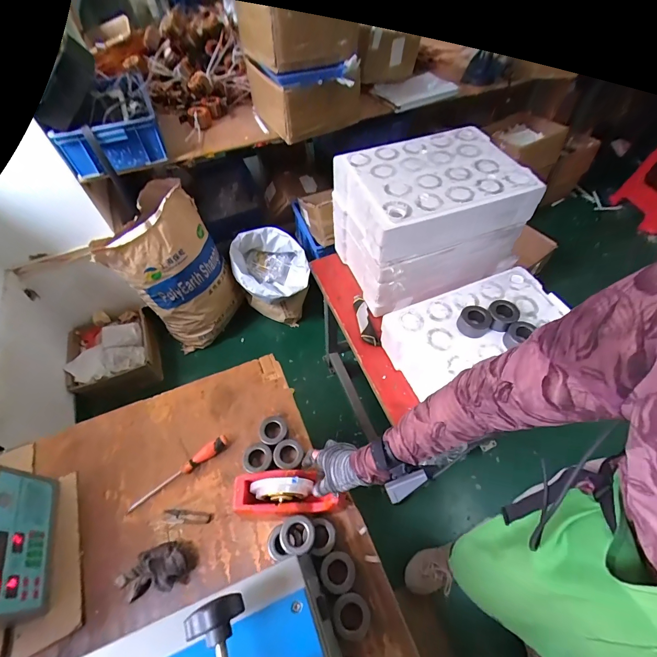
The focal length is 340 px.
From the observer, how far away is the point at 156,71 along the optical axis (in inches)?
52.42

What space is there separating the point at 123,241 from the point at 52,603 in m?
0.961

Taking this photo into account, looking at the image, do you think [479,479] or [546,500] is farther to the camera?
[479,479]

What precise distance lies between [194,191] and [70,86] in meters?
0.959

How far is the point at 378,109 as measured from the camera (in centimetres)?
136.0

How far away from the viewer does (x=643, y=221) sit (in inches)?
76.42

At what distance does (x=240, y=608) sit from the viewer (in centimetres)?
39.7

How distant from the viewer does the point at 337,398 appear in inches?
58.34

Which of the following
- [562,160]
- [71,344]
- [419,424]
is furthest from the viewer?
[562,160]

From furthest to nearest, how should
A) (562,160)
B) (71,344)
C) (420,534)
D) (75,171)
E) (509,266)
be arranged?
1. (562,160)
2. (71,344)
3. (420,534)
4. (75,171)
5. (509,266)

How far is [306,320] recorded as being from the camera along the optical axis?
1.661 m

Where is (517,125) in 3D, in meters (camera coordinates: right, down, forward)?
(0.998, -1.073, 1.805)

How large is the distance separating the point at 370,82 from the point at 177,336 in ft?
4.406

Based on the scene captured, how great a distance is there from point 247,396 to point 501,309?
597 millimetres

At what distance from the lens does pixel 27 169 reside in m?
1.049

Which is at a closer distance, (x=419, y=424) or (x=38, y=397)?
(x=419, y=424)

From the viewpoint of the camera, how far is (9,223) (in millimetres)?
1140

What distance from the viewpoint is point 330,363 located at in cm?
141.0

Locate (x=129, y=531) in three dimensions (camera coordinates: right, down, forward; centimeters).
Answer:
(-38.4, 39.3, 66.1)

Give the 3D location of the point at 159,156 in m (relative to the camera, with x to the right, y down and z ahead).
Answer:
(-0.565, -0.575, 1.142)

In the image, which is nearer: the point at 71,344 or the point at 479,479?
the point at 479,479

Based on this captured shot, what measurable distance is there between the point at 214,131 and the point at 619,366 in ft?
4.663

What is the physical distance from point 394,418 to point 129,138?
113.5cm
